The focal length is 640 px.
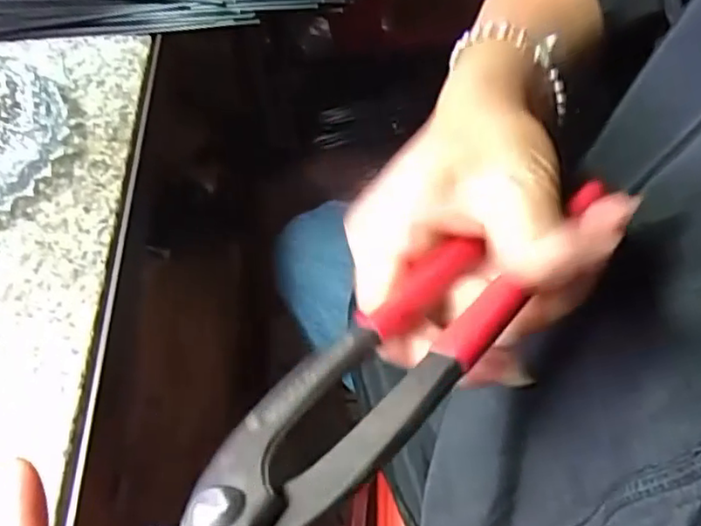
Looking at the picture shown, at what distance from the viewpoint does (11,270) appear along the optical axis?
0.358 metres

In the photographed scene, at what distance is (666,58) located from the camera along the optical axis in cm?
26.6

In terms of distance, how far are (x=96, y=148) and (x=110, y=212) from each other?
0.052 m

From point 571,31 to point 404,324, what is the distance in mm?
180

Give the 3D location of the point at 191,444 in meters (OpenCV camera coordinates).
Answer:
(-0.255, 0.288, 1.030)

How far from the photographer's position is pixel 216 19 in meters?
0.452

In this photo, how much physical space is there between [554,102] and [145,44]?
29.4 centimetres

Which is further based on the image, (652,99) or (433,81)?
(433,81)

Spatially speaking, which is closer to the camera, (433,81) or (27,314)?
(27,314)

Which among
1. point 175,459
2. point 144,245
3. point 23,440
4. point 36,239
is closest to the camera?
point 23,440

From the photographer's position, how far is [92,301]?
0.349m

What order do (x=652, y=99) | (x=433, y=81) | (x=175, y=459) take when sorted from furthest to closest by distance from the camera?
(x=433, y=81), (x=175, y=459), (x=652, y=99)

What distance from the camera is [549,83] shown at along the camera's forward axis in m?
0.280

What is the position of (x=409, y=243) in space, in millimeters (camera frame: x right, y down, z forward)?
(19, -7, 206)

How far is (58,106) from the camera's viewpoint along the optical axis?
1.317 feet

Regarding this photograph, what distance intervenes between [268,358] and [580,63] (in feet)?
2.878

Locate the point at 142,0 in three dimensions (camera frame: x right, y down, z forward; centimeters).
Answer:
(-15.6, -19.7, 46.4)

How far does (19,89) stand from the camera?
1.306ft

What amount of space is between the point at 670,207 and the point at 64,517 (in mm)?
293

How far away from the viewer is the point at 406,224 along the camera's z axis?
208mm

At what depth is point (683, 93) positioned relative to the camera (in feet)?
0.842

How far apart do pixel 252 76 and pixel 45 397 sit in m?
0.981

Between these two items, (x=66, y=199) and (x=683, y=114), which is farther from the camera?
(x=66, y=199)
